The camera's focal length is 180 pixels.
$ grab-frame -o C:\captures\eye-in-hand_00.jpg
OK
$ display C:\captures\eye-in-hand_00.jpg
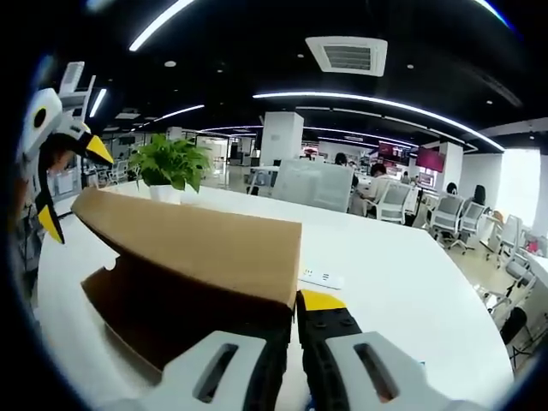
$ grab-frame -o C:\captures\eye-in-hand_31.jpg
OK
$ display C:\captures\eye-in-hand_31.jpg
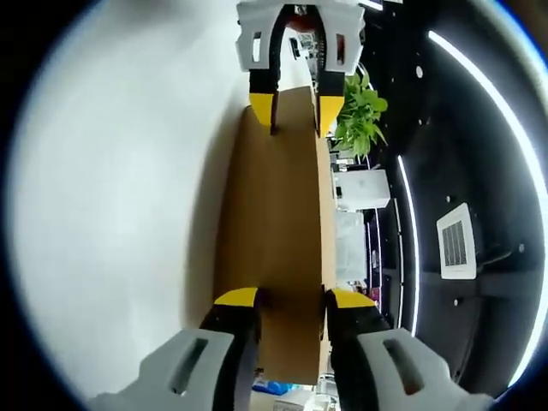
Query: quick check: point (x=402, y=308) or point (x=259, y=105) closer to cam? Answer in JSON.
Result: {"estimate": "point (x=259, y=105)"}
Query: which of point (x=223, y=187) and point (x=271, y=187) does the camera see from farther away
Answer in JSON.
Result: {"estimate": "point (x=223, y=187)"}
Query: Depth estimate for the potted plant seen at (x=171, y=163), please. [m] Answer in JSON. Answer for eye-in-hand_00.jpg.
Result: {"estimate_m": 0.56}
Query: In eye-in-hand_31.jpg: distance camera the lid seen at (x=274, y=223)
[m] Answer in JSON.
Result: {"estimate_m": 0.13}
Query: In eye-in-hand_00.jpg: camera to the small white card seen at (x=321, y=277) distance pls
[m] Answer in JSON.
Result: {"estimate_m": 0.39}
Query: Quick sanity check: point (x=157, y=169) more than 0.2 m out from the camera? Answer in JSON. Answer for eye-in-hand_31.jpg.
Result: {"estimate": false}
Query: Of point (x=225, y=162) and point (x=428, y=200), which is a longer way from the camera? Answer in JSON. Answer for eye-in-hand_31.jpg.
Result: {"estimate": "point (x=428, y=200)"}
